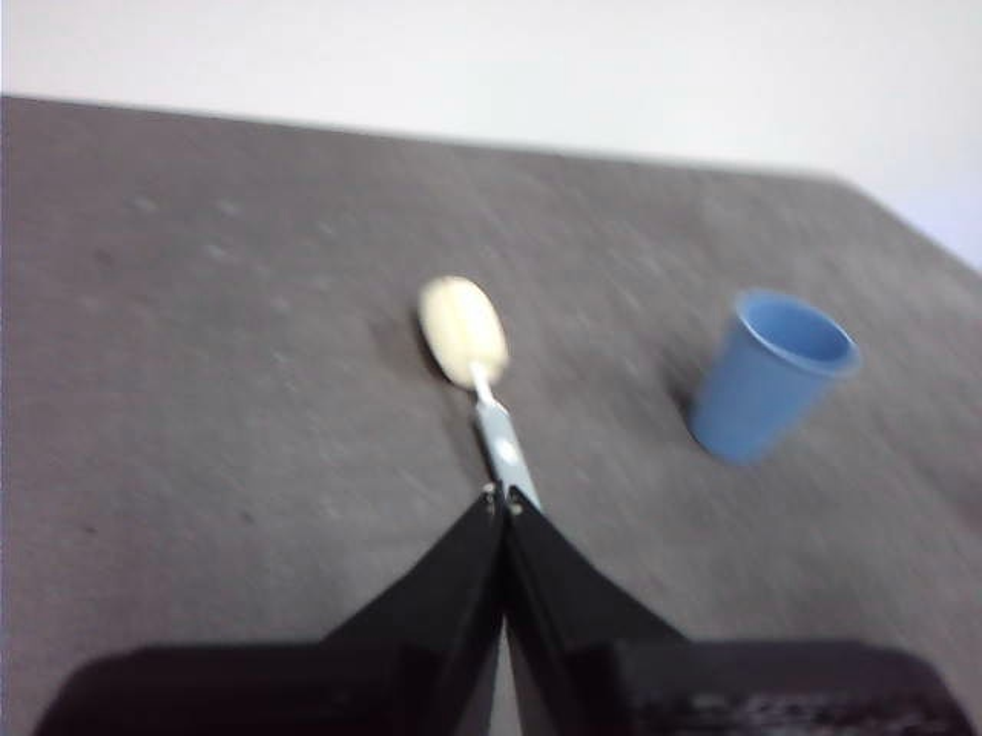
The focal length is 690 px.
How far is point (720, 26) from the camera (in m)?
0.84
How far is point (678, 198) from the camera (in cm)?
87.5
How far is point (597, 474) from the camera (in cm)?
46.6
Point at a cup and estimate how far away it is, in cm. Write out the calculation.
Pixel: (767, 376)
Edge pixels: (694, 435), (819, 310)
Apparent size = sqrt((819 - 694)**2 + (435 - 310)**2) = 177 px
Real size ~ 12.3 cm
Distance from the camera = focal length * real size / apparent size = 690 * 12.3 / 177 = 47.9 cm
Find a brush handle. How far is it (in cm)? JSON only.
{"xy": [502, 437], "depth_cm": 43.8}
